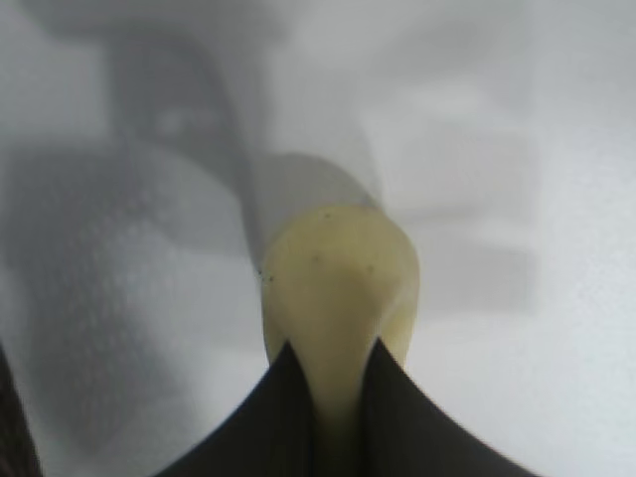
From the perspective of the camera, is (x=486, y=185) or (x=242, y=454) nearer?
(x=242, y=454)

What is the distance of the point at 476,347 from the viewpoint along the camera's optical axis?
166mm

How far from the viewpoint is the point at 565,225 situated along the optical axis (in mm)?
155

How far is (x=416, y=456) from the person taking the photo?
0.219 feet

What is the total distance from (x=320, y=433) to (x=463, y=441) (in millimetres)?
34

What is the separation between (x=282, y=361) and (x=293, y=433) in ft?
0.077

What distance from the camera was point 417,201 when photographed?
0.157m

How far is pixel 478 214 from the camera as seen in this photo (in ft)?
0.515

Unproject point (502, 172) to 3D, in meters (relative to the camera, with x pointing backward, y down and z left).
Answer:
(-0.154, -0.017, -0.054)

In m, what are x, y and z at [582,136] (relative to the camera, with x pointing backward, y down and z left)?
(-0.149, -0.026, -0.076)

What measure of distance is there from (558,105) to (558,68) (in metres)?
0.010

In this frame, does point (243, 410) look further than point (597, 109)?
No

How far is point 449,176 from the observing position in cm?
15.5

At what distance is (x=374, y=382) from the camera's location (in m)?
0.089

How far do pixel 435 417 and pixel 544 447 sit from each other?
0.116 metres

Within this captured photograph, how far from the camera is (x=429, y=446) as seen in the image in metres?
0.069

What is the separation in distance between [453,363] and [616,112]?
3.55 inches

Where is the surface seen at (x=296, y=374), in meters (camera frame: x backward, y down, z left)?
(-0.092, 0.026, 0.004)

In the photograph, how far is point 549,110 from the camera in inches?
5.82
